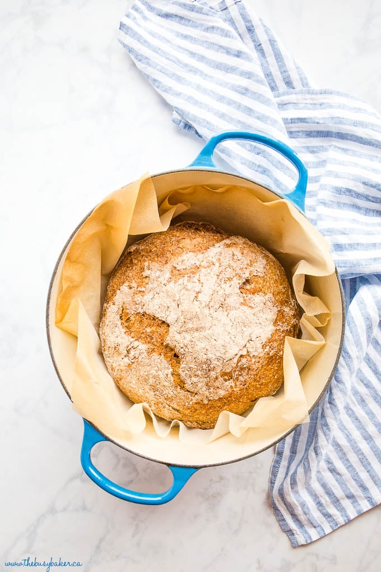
Measured point to point, the pot rim at (x=185, y=464) and the parchment paper liner at (x=153, y=218) are 216 millimetres apart.
The real width of the pot rim is roughly 253 millimetres.
The estimated width of the cast iron pot is 256 millimetres.
The parchment paper liner is approximately 251 millimetres in width.
